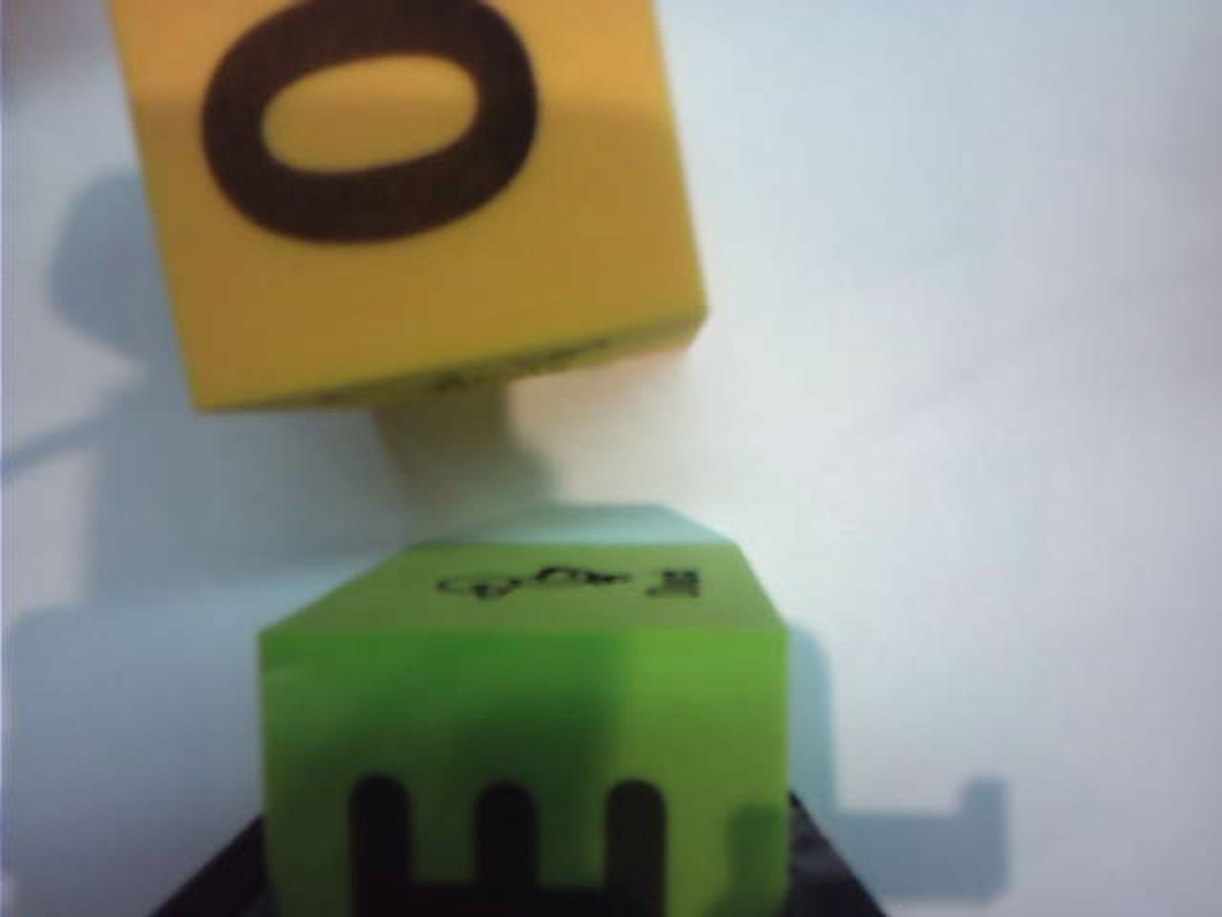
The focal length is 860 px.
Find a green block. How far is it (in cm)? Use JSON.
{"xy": [566, 654], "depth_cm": 8.0}
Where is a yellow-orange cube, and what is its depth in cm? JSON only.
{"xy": [413, 195], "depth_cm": 8.0}
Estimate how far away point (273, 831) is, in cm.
8.1
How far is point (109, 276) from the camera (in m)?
0.133
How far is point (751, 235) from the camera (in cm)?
12.8
